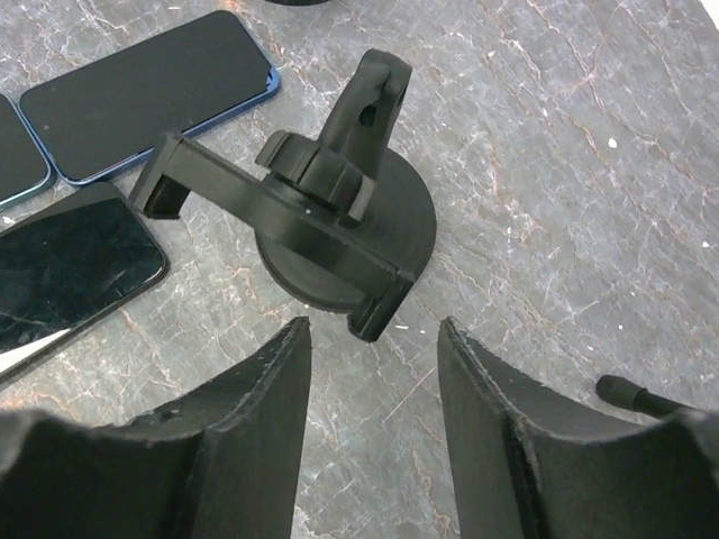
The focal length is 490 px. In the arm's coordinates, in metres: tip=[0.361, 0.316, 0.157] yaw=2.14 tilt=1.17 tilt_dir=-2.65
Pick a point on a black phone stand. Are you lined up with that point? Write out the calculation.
Black phone stand: pixel (337, 210)
Where the gripper would land if it went straight down: (374, 325)
Error right in the picture ≈ -0.015 m
Error up in the picture ≈ 0.027 m
Picture right, in the arm's axes = (cos(yaw), sin(yaw)) = (cos(2.14), sin(2.14)) = (-0.539, 0.842)
Picture up, in the arm's axes = (-sin(yaw), cos(yaw)) = (-0.842, -0.539)
Move = error right · picture right + error up · picture up = -0.015 · (-0.539, 0.842) + 0.027 · (-0.842, -0.539) = (-0.015, -0.027) m
New position = tip + move = (0.361, 0.316) + (-0.015, -0.027) = (0.346, 0.289) m
Distance to move = √((-0.015)² + (-0.027)²) = 0.031 m
Lined up (within 0.02 m)? 0.031 ≥ 0.02, so no
